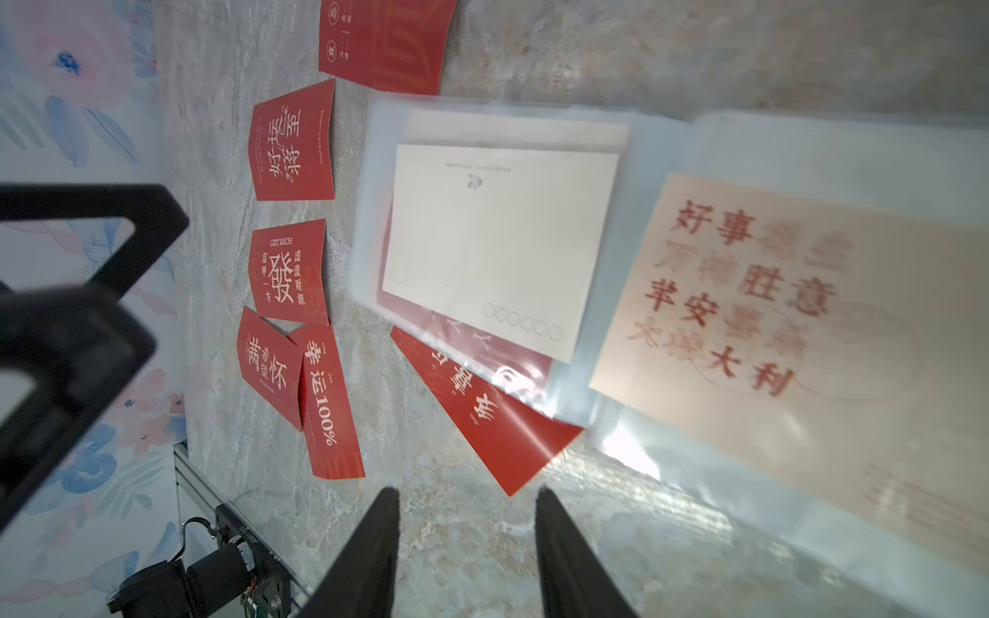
Prompt: How far forward is the group near column 326, row 407, measured from the fingertips along where the gripper points? A rough figure will do. Use a full sentence.
Response: Ignoring sideways offset, the group near column 326, row 407 is ahead of the fingertips along the gripper's axis by 20 centimeters.

Prompt: For the next grasp on the group near column 326, row 407, shift left or shift right? Use a full sentence.
Response: Compared with the jaws, the group near column 326, row 407 is off to the left.

